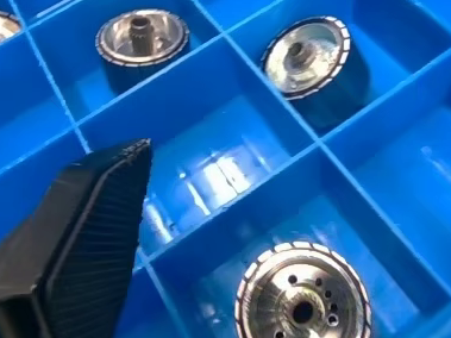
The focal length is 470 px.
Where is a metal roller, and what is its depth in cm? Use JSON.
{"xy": [301, 305], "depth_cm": 13.6}
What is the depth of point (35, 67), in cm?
18.3
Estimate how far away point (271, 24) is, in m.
0.170
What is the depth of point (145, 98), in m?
0.158
